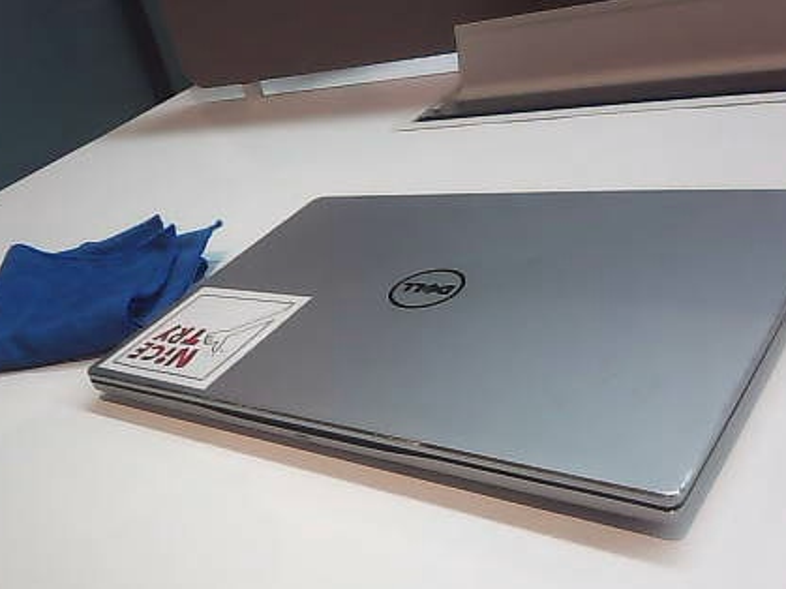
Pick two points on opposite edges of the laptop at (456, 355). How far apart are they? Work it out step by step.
Actual span ≈ 32.9 cm
Endpoints: (109, 355), (773, 355)
Span in pixels = 773 - 109 = 664 px
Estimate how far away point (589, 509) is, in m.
0.303
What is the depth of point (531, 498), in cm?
31.6
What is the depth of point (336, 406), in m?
0.376
